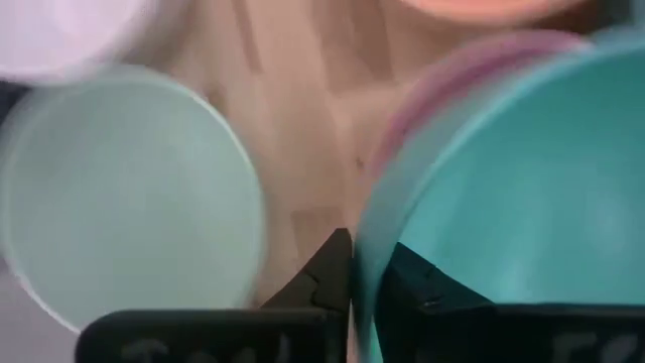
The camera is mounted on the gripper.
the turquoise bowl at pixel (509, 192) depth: 0.112 m
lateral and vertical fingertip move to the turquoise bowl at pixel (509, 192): Right 0.054 m and up 0.013 m
